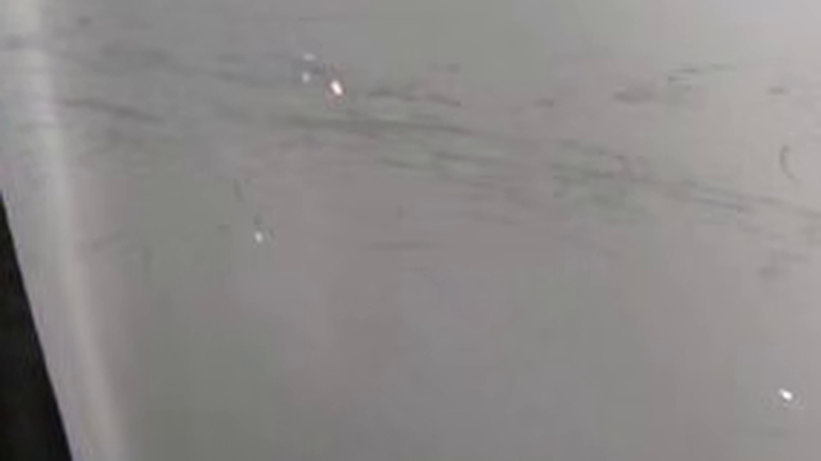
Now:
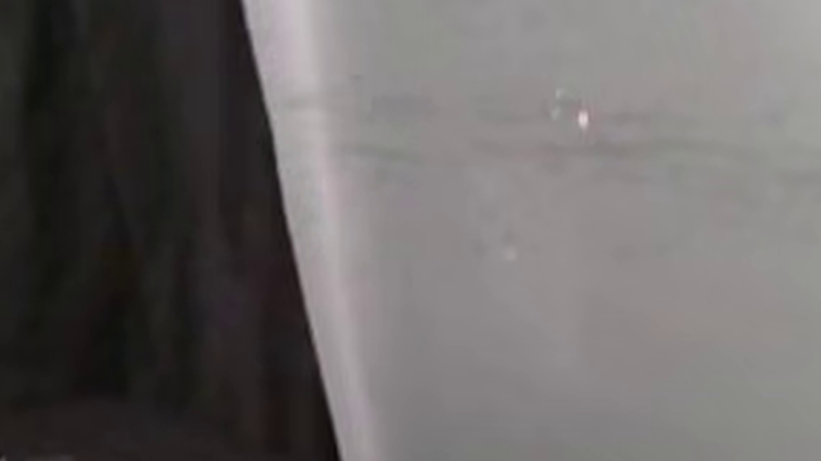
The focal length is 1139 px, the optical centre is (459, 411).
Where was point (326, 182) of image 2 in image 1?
[54, 139]
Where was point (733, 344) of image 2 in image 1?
[501, 354]
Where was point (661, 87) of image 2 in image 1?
[422, 58]
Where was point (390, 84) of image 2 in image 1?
[121, 30]
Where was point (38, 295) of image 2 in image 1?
out of view
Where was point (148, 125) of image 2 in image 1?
out of view
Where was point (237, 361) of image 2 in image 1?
out of view
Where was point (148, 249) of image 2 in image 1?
out of view
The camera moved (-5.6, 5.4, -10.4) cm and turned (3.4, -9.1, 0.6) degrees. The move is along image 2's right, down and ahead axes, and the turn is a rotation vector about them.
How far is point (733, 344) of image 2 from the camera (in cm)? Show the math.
In image 1: (501, 354)
Lens distortion: small
With the camera's turn undone = (501, 354) rotated by (-3.4, 9.1, -0.6) degrees = (684, 420)
Shift in y = 420 - 344 = 76 px
Pixels from centre = 420 - 411 = 9 px
Depth = (focal length · move down - pixels from centre · move ahead) / shift = (1139 · 5.4 - 9 · (-10.4)) / 76 = (6150.6 - (-93.6)) / 76 = 6244.2 / 76 = 82.2 cm
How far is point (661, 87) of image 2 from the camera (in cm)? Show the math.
In image 1: (422, 58)
Lens distortion: small
With the camera's turn undone = (422, 58) rotated by (-3.4, 9.1, -0.6) degrees = (600, 128)
Shift in x = 600 - 661 = -61 px
Pixels from centre = 600 - 459 = 141 px
Depth = (focal length · move right - pixels from centre · move ahead) / shift = (1139 · (-5.6) - 141 · (-10.4)) / (-61) = (-6378.4 - (-1466.4)) / (-61) = -4912 / (-61) = 80.5 cm
